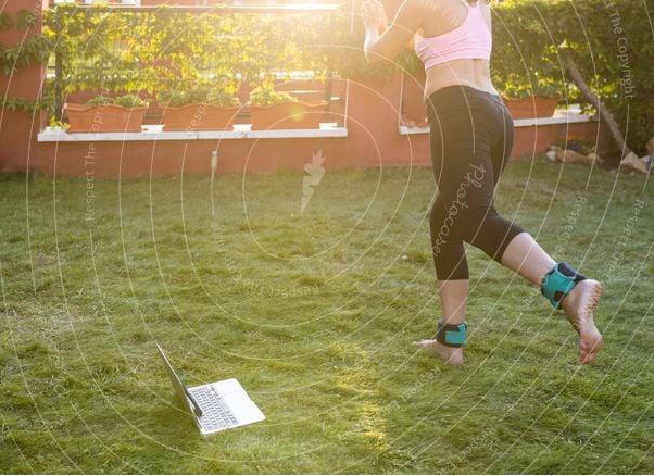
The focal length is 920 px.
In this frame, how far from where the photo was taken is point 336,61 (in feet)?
28.7

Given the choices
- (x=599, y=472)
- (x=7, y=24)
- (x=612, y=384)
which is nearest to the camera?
(x=599, y=472)

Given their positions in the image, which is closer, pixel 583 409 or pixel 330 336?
pixel 583 409

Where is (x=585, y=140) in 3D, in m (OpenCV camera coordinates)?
(2.82, -1.06, 10.09)

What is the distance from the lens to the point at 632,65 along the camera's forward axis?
1003 cm

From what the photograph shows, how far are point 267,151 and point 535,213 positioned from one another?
256cm

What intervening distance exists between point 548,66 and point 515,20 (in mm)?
697

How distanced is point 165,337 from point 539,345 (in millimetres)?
1800

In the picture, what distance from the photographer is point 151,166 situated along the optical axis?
8.22 meters

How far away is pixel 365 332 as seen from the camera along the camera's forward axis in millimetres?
4617

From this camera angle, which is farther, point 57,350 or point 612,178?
point 612,178

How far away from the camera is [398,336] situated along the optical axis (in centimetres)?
457

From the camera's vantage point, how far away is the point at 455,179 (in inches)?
154

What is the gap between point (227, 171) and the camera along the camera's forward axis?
842 cm

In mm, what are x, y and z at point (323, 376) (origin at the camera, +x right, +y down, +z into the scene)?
(-17, 604, 4039)

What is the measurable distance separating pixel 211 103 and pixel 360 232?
100 inches

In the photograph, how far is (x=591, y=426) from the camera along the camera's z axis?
11.6 ft

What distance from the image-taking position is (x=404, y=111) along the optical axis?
30.3ft

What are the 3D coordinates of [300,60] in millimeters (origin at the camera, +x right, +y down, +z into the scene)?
(-257, -1713, 8827)

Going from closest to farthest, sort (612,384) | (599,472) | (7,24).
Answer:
1. (599,472)
2. (612,384)
3. (7,24)

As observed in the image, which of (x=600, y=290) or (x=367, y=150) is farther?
(x=367, y=150)

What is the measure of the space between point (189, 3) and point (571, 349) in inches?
338

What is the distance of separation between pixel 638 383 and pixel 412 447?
1.17 metres
